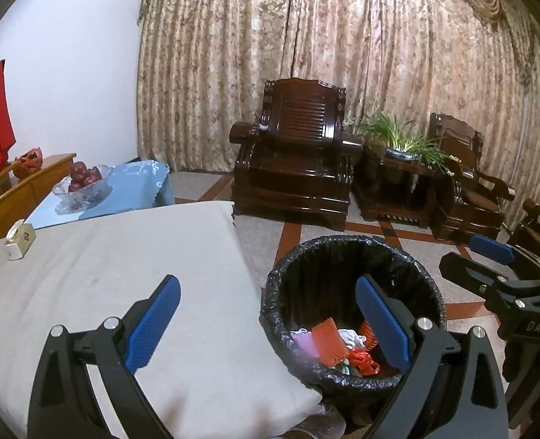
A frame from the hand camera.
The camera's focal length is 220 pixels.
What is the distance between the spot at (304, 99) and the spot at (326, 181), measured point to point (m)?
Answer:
0.86 m.
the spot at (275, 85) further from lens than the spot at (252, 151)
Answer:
Yep.
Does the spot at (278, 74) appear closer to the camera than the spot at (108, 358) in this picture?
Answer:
Nope.
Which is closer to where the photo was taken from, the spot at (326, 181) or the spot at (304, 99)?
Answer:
The spot at (326, 181).
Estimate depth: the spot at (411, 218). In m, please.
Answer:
1.64 m.
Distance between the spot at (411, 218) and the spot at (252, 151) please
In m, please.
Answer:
1.41 m.
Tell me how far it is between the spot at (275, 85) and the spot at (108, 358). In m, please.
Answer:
2.02 m.
